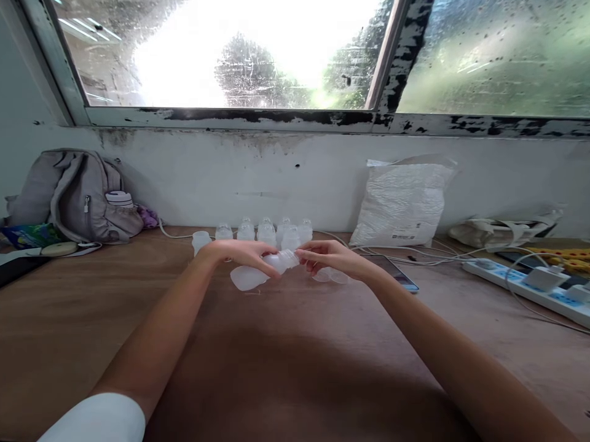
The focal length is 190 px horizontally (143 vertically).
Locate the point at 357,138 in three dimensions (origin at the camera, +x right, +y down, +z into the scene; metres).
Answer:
(0.172, -0.311, 0.591)

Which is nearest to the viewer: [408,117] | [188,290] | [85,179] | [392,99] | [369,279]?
[188,290]

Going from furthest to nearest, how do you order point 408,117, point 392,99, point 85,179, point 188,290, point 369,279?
point 408,117, point 392,99, point 85,179, point 369,279, point 188,290

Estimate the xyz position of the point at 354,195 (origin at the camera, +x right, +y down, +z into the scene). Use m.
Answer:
(0.193, -0.112, 0.698)

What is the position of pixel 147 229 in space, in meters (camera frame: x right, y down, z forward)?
(-0.533, 0.040, 0.628)

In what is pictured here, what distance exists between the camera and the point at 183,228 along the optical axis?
25.94 inches

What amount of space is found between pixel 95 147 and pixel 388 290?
34.29 inches

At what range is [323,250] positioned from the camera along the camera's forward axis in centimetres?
35.4

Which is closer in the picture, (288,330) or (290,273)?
(288,330)

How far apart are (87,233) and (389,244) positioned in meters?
0.912

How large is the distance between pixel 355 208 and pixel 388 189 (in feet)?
0.498

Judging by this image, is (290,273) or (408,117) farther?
(408,117)

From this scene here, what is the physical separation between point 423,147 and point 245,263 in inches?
25.87

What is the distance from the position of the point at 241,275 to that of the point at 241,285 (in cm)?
2.1

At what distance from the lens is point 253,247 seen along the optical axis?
298 millimetres

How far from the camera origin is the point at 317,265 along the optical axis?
356 millimetres

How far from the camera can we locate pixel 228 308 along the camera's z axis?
0.345 metres

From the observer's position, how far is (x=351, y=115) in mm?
596

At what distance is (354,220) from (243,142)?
51.1cm

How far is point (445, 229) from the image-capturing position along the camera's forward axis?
88.1 centimetres

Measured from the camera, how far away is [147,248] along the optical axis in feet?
1.685

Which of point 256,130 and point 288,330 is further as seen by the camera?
point 256,130

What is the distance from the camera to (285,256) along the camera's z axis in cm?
32.8
